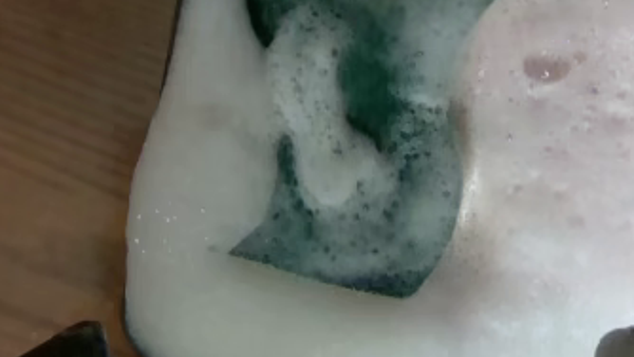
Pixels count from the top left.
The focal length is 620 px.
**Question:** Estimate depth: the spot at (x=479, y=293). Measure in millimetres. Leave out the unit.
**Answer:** 187

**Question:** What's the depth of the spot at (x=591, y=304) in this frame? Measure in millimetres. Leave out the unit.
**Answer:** 185

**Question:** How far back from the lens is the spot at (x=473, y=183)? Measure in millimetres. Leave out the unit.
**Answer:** 172

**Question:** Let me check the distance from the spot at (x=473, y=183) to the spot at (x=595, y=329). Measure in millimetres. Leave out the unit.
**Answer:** 64

